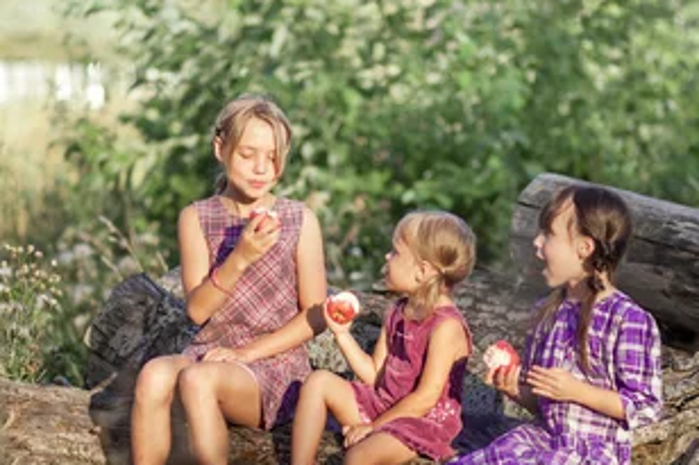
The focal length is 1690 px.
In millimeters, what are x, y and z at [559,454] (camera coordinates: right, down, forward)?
(528, 560, 4268)

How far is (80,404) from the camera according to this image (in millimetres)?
4836

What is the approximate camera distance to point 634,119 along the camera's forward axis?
30.3 feet

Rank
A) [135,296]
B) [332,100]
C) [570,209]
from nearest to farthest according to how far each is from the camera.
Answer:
[570,209] < [135,296] < [332,100]

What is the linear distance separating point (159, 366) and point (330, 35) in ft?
12.9

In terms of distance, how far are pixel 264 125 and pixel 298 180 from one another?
3.43 m

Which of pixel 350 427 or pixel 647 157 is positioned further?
pixel 647 157

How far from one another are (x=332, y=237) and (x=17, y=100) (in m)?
6.28

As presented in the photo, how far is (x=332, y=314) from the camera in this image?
4.63 metres

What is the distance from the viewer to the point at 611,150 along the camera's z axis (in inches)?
342

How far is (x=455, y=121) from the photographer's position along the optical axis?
27.1 feet

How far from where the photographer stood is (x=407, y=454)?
14.6 ft

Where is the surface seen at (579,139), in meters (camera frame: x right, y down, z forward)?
(1.15, -0.46, 8.57)

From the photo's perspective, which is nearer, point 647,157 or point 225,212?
point 225,212

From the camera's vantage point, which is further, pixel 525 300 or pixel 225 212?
pixel 525 300

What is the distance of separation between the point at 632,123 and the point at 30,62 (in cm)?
1379

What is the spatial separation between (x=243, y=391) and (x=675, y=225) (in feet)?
6.79

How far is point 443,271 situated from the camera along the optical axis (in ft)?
15.2

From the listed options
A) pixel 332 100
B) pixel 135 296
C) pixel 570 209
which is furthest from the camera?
pixel 332 100

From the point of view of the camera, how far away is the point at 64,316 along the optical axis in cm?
737

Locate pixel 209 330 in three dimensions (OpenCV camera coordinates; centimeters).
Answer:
(-41, 29, 495)

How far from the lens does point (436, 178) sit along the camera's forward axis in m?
8.39

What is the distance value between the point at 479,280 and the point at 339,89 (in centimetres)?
204
